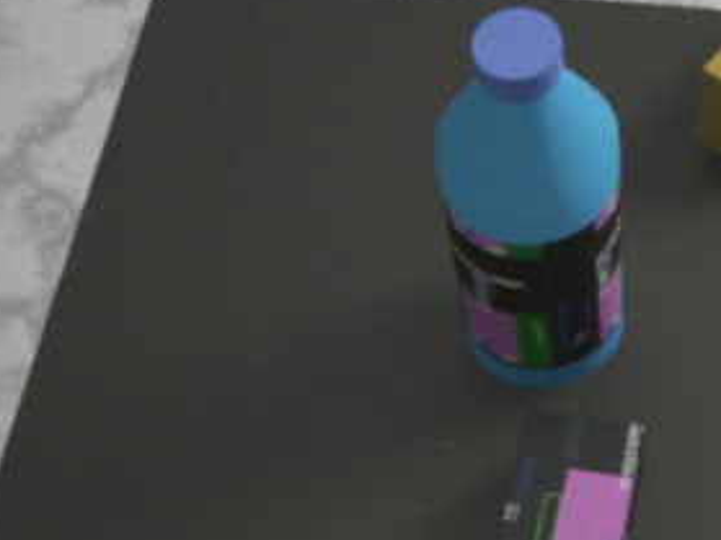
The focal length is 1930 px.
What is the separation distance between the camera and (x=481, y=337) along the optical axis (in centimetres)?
77.1

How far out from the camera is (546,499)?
0.714m

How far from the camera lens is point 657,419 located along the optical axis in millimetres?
770

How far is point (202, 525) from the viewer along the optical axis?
0.771 m
